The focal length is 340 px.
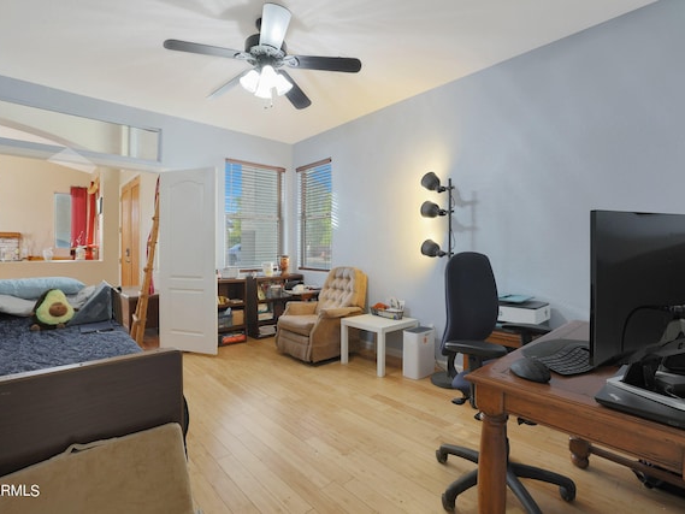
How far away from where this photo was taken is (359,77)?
3.20 m

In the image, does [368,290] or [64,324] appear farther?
[368,290]

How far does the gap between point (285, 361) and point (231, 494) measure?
6.51 ft

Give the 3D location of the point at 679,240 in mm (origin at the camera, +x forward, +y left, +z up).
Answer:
(1027, -1018, 51)

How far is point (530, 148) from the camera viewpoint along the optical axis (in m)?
2.80

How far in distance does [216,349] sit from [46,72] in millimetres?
3150

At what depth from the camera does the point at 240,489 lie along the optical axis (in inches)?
66.5

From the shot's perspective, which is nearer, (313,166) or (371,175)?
(371,175)

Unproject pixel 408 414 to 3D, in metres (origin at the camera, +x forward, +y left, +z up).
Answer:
(2.49, -0.49, -1.17)

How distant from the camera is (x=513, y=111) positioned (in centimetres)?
288

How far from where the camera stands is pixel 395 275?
151 inches

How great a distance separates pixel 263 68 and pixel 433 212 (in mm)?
1892

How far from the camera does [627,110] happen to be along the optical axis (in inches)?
92.1

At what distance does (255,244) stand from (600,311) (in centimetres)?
454

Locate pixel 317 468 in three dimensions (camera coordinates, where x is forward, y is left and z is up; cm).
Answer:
(185, 14, -117)

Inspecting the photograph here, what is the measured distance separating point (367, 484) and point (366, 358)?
2.08 meters

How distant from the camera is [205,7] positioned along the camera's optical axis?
2.24 m

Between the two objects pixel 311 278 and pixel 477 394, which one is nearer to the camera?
pixel 477 394

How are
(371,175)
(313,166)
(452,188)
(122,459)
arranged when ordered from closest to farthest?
1. (122,459)
2. (452,188)
3. (371,175)
4. (313,166)

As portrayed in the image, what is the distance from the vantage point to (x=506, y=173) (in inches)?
116

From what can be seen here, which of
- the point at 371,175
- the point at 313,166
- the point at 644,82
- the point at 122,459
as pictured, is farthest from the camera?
the point at 313,166

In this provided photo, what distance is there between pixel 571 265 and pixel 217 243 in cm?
397

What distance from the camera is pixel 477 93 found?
310 centimetres
